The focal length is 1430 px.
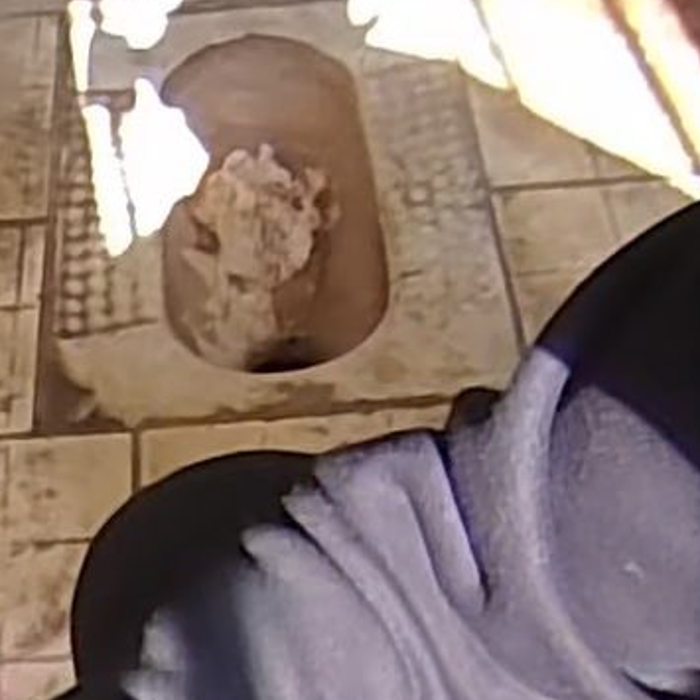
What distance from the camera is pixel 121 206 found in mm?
1352

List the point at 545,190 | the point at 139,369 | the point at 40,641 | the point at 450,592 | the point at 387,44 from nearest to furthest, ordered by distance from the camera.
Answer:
the point at 450,592 → the point at 40,641 → the point at 139,369 → the point at 545,190 → the point at 387,44

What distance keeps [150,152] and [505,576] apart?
1.147m

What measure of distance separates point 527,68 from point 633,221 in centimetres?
21.4

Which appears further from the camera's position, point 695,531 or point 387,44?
point 387,44

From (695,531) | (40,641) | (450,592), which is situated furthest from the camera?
(40,641)

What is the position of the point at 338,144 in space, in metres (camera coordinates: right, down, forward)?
(-0.013, -0.210, 1.477)

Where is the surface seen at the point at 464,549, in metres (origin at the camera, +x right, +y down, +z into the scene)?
(0.028, 0.049, 0.359)

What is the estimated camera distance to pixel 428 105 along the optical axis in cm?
141.6

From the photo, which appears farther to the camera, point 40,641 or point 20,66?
point 20,66

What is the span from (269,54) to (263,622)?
1.207 m

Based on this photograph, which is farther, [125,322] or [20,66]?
[20,66]

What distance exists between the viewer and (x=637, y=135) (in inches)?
54.81

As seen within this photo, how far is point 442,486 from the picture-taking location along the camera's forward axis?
365mm

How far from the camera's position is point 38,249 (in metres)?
1.300

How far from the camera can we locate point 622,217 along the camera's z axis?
1321mm

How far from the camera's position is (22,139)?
1.386 meters

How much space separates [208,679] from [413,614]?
56 mm

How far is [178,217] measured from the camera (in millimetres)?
1485

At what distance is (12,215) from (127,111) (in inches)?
6.68

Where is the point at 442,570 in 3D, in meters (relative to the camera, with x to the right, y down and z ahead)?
(0.023, 0.055, 0.360)

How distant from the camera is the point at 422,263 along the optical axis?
1296 mm

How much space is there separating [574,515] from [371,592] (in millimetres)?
57
